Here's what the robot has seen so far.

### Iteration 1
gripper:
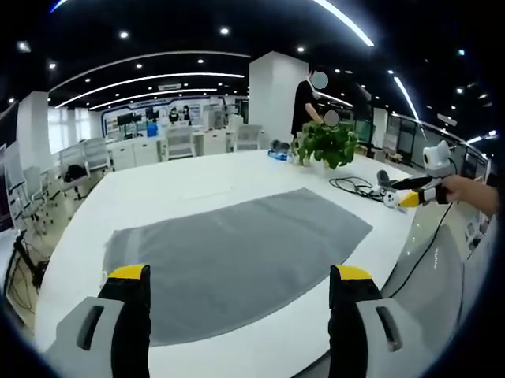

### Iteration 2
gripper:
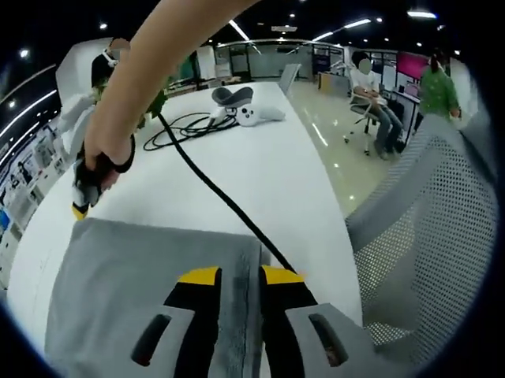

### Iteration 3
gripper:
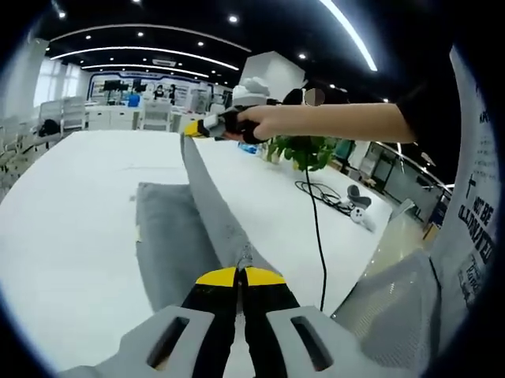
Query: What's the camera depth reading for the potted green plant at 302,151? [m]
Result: 0.736 m
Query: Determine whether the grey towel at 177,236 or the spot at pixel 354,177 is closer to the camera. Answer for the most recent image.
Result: The grey towel at 177,236
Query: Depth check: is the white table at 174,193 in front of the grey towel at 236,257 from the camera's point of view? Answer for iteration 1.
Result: No
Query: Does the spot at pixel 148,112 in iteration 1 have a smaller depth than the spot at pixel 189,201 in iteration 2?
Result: No
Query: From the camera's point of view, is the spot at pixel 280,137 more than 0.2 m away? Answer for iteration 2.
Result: Yes
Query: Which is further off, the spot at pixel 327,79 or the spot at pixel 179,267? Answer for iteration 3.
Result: The spot at pixel 327,79
